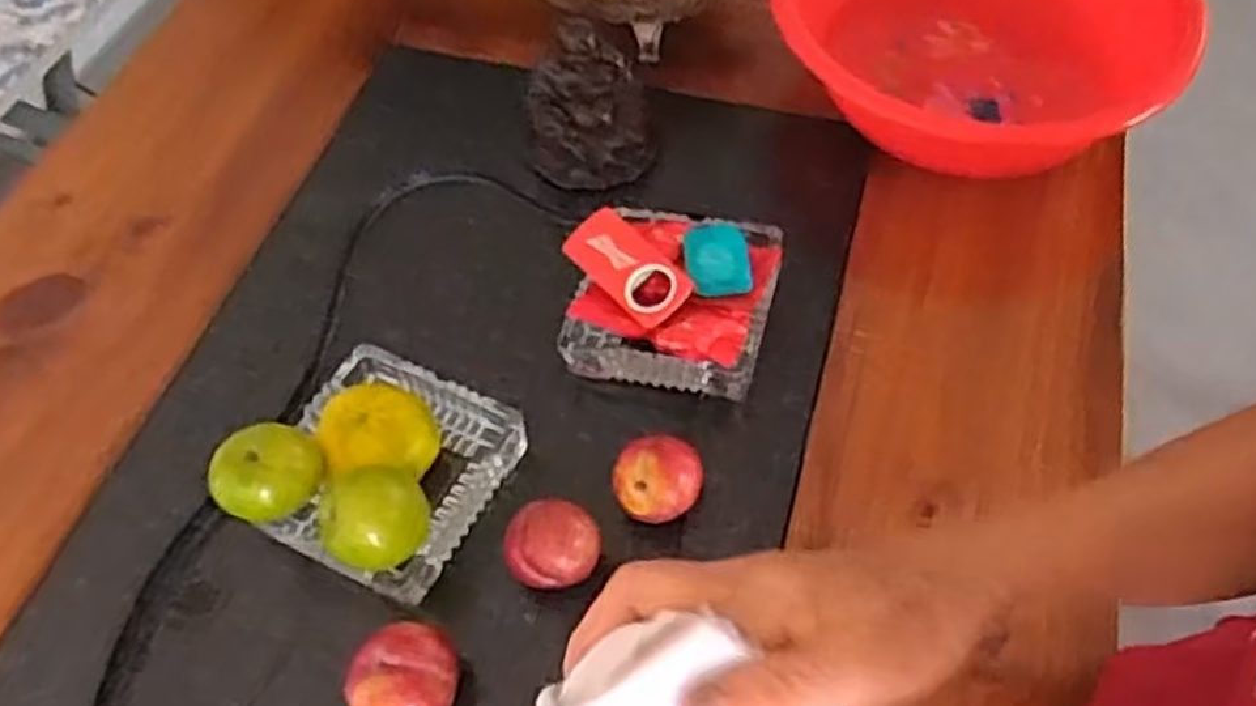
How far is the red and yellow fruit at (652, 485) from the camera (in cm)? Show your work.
Edges: (611, 480), (704, 480)
Physical size ≈ 5.4 cm
Apparent size = 704 - 611 = 93 px
Focal length ≈ 1030 px
Distance = focal length × physical size / apparent size = 1030 × 5.4 / 93 = 59.8 cm
